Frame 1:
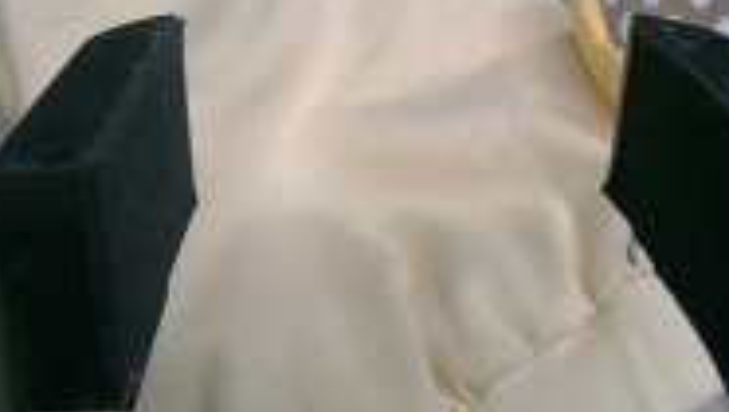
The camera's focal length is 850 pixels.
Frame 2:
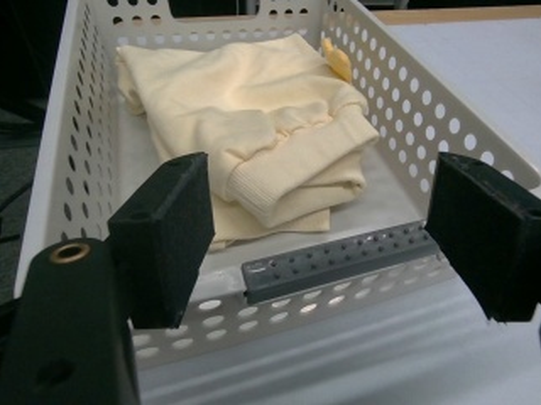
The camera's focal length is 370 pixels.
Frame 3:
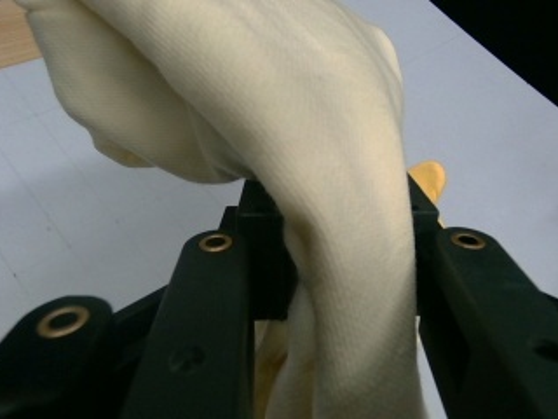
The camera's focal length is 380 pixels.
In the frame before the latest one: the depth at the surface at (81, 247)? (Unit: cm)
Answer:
7.6
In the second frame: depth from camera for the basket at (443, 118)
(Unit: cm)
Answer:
20.8
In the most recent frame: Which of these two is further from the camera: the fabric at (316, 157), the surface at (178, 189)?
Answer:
surface at (178, 189)
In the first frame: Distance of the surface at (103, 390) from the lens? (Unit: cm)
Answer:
8.6
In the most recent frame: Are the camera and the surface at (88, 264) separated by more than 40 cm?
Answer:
No.
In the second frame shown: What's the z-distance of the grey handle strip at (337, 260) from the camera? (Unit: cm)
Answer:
12.2
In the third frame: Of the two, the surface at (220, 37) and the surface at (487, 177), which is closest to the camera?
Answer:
surface at (220, 37)
